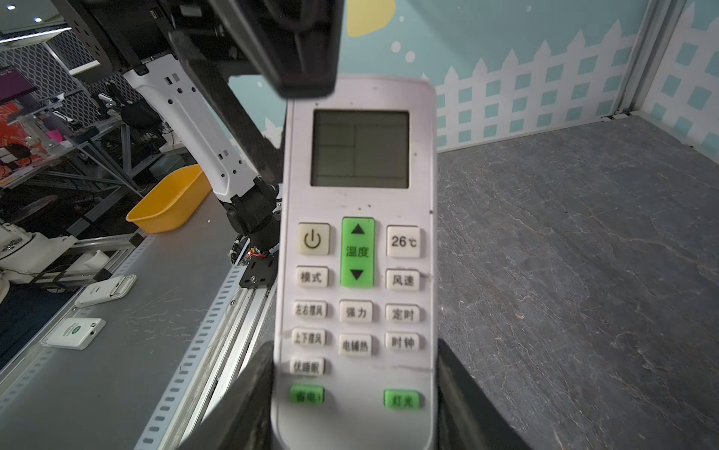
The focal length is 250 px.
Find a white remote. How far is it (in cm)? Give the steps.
Location: (355, 332)
Opposite edges: (280, 262), (436, 263)
Apparent span = √((436 − 280)² + (263 − 262)²) = 156 px
Physical span ≈ 5.0 cm
Distance from the camera = focal length × physical span / apparent span = 250 × 5.0 / 156 = 8.0 cm
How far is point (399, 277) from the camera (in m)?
0.080
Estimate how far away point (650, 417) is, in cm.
22.5
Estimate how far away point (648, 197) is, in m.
0.372
